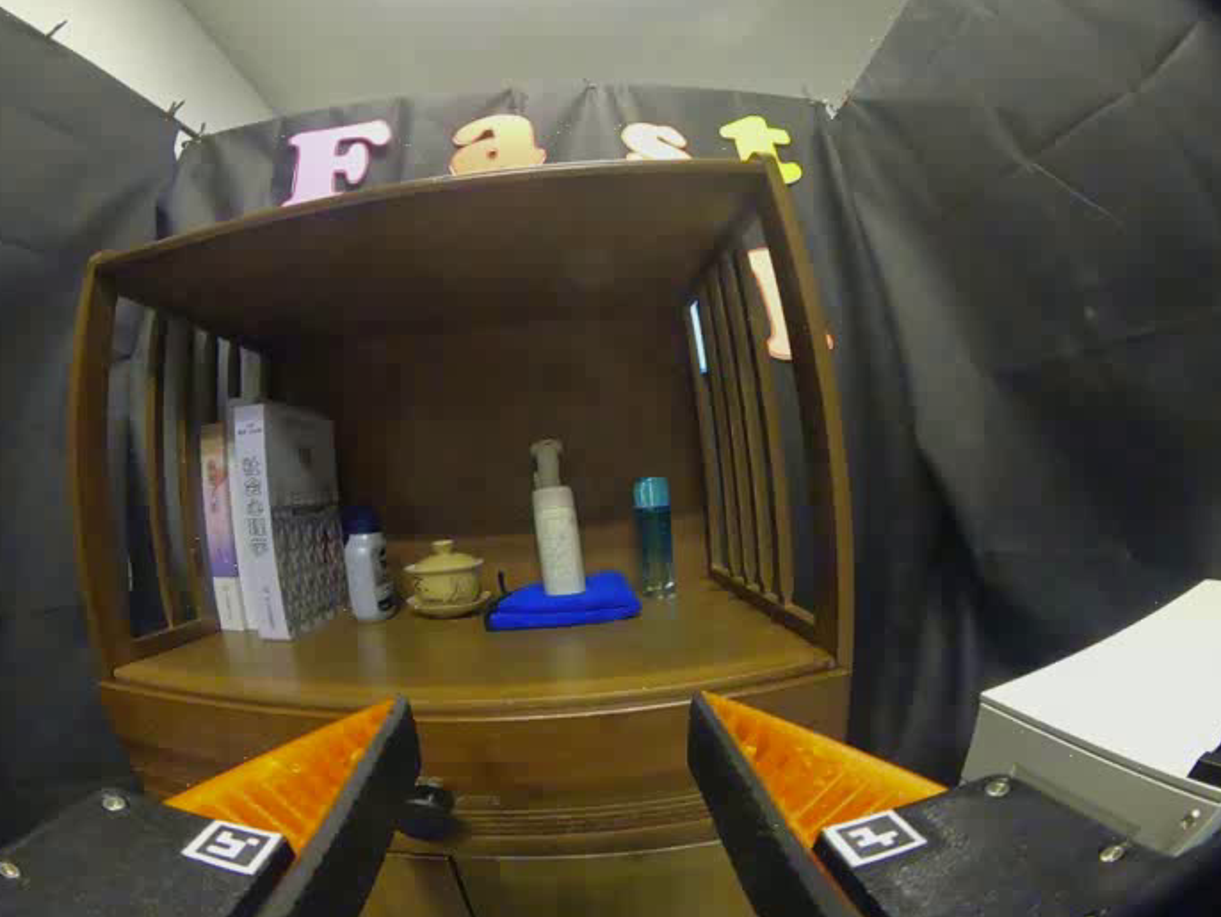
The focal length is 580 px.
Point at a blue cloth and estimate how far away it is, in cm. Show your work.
Pixel: (533, 609)
Edge pixels: (492, 610), (633, 592)
Apparent size = √((633 - 492)² + (610 - 592)²) = 142 px
True size ≈ 13.0 cm
Depth = focal length · true size / apparent size = 580 · 13.0 / 142 = 53.1 cm
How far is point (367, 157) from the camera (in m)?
1.13
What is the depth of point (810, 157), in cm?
116.4
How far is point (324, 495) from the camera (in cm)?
60.6
